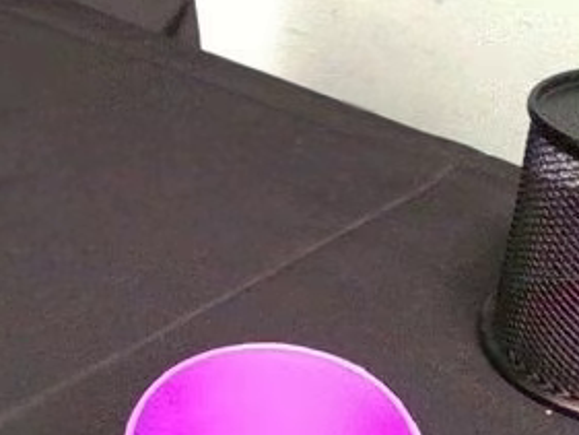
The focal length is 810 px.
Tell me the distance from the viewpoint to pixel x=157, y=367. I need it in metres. 0.302 metres
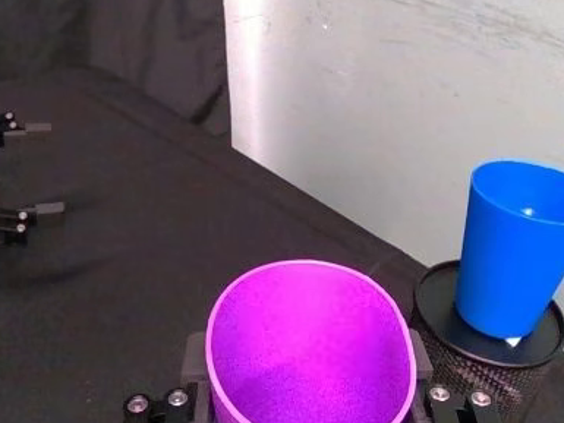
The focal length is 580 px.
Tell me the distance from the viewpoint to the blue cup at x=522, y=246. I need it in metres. 0.279 metres
